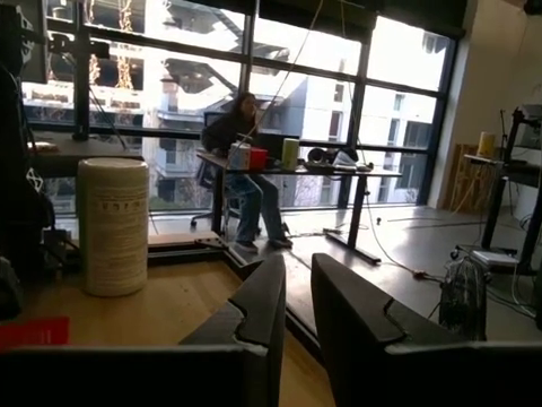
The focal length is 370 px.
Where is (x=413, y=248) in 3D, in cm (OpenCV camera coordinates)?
(141.4, 44.2, 362.0)

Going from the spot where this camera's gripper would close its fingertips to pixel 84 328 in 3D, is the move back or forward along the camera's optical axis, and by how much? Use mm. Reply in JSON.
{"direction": "forward", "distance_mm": 398}

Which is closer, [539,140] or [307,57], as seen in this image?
[539,140]

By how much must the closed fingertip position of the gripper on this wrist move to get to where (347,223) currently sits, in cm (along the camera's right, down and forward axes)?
(83.4, 20.1, 395.0)

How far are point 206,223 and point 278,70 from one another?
1.689m

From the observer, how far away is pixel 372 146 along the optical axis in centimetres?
446.3

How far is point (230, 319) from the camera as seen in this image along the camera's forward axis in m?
0.066

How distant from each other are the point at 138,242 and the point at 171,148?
301.9 cm

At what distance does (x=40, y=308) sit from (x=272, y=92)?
11.371 feet

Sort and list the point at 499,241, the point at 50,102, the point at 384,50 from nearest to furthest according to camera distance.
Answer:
the point at 50,102, the point at 499,241, the point at 384,50

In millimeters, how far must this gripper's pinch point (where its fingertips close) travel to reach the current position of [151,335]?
468

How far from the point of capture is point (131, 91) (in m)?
3.204

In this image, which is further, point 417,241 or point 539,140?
point 417,241

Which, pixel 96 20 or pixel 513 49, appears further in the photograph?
pixel 513 49

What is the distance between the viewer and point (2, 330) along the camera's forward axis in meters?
0.399

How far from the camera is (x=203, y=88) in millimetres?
3449

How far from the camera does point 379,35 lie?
4.063 metres

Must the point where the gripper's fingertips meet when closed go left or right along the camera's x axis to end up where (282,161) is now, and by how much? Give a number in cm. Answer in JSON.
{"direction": "right", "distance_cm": 7.6}

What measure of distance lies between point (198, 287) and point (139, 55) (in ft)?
10.002

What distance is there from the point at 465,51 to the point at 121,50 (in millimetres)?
3847

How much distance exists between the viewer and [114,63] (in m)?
3.089

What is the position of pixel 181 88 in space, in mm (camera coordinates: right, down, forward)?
(-830, -1060, 3366)

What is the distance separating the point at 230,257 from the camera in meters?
0.768

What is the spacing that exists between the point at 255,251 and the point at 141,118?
1586mm

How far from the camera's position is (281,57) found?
3.660m

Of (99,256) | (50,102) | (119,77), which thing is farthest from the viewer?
(119,77)

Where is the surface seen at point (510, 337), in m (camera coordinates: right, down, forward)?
(1.440, 0.804, 2.182)
